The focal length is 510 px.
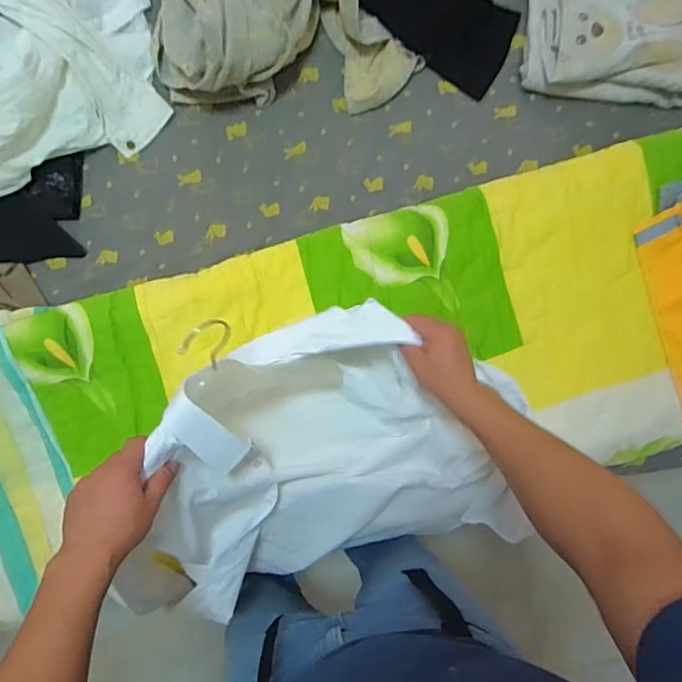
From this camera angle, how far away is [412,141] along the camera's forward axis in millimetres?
929

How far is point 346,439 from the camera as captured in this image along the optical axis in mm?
787

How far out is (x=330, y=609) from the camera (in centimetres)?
131.5

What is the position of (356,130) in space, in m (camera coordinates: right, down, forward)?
(0.029, -0.361, 0.919)

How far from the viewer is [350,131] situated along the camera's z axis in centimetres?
91.7

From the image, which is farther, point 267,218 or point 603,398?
point 267,218

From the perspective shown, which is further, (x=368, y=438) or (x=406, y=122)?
(x=406, y=122)

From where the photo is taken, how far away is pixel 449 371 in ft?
1.917

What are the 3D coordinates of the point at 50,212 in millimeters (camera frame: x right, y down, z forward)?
(-482, -210, 888)

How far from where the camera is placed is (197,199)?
911mm

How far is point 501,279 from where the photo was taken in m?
0.829

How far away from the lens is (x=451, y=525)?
2.650 ft

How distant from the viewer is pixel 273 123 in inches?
36.23

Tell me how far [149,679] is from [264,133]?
1678 millimetres

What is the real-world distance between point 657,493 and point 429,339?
5.843ft

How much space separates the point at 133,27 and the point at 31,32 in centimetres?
15.8

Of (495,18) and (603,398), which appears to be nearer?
(603,398)

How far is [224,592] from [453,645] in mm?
458

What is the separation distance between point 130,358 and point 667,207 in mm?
885

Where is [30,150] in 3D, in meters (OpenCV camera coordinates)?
(-0.486, -0.295, 0.847)

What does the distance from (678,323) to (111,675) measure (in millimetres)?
1852
